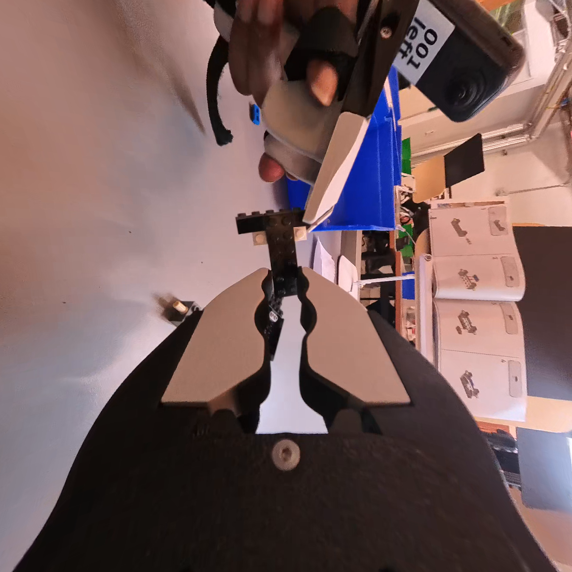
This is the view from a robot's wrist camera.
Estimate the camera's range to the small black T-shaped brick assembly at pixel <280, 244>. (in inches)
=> 5.4 inches
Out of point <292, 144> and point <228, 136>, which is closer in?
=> Point <292, 144>
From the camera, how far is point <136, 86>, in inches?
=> 5.6 inches
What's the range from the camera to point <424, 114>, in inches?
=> 168.8 inches
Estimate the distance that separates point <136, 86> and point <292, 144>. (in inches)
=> 4.0 inches
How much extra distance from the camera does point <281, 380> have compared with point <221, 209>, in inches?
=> 3.2 inches
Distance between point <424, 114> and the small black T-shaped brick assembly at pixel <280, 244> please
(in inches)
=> 224.6 inches
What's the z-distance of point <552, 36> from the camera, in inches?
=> 133.6 inches
